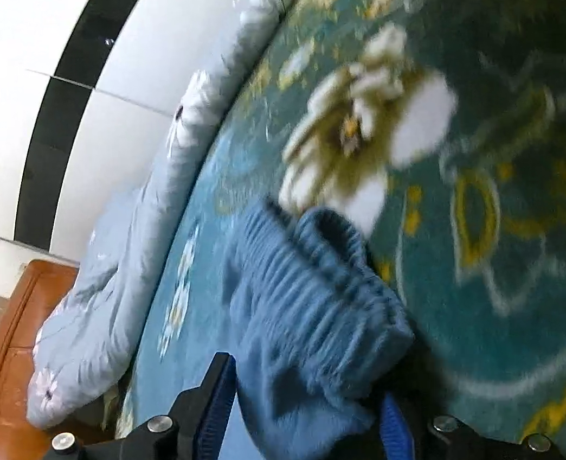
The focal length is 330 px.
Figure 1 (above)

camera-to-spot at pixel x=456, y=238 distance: 10.4cm
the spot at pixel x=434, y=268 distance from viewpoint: 11.0cm
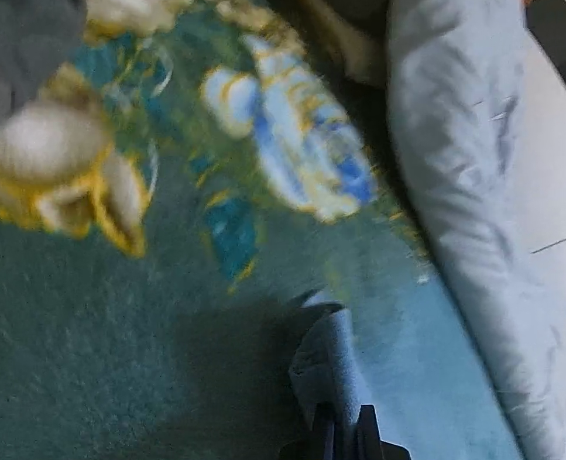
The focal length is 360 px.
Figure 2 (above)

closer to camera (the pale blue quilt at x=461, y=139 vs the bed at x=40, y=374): the bed
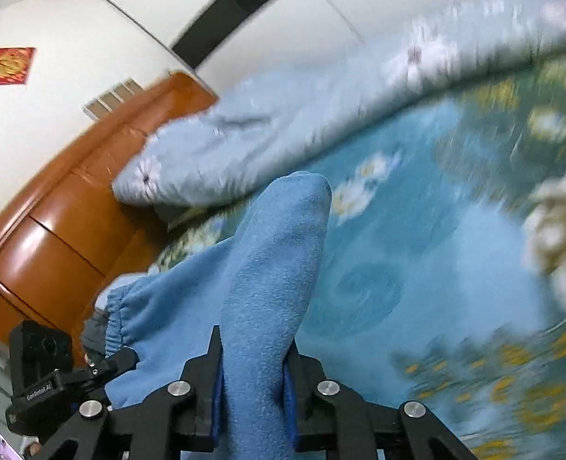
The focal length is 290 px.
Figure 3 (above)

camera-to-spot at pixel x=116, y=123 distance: 113.4cm
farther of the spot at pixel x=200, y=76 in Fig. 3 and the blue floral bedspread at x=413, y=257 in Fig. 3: the spot at pixel x=200, y=76 in Fig. 3
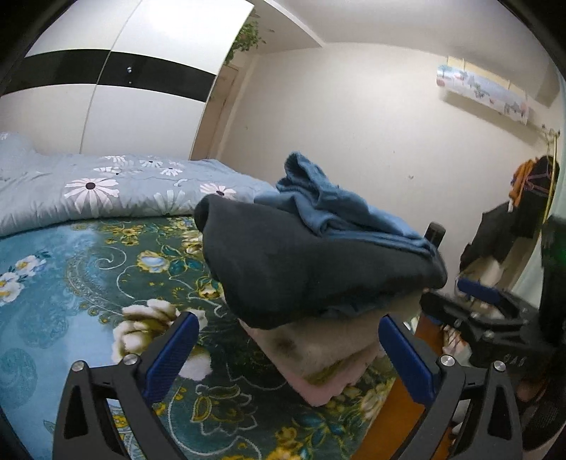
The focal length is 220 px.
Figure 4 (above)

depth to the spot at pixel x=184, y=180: 71.8cm
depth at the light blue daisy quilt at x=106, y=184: 46.4cm
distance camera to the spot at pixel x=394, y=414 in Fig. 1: 8.0cm
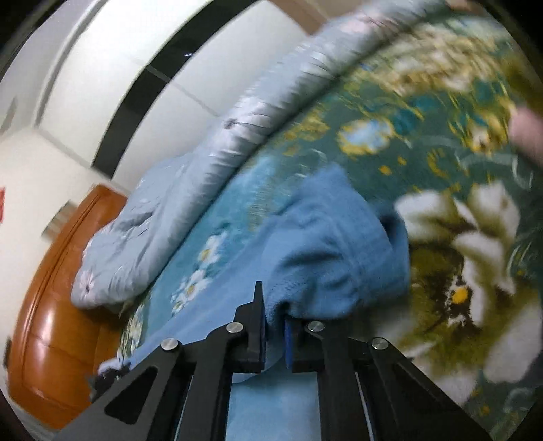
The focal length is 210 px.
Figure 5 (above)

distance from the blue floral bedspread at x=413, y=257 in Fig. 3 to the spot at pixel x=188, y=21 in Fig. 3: 204.9cm
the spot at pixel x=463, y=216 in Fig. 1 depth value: 10.4cm
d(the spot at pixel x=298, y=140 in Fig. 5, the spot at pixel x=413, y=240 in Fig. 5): 26.0cm
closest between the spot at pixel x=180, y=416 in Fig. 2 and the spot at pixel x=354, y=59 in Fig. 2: the spot at pixel x=180, y=416 in Fig. 2
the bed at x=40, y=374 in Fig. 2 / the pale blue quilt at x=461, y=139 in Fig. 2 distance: 39.1cm
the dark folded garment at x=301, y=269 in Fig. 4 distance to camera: 17.8cm
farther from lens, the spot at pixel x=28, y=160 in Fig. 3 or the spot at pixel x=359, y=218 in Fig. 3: the spot at pixel x=28, y=160 in Fig. 3
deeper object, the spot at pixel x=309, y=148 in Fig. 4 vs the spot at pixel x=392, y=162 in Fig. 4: the spot at pixel x=309, y=148 in Fig. 4
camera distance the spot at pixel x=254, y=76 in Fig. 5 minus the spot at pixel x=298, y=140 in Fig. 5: 92.3cm
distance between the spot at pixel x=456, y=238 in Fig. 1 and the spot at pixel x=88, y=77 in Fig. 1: 191.0cm
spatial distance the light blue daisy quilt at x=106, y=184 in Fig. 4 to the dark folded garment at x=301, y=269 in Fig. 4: 66.0cm
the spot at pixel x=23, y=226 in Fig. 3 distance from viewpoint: 69.9cm
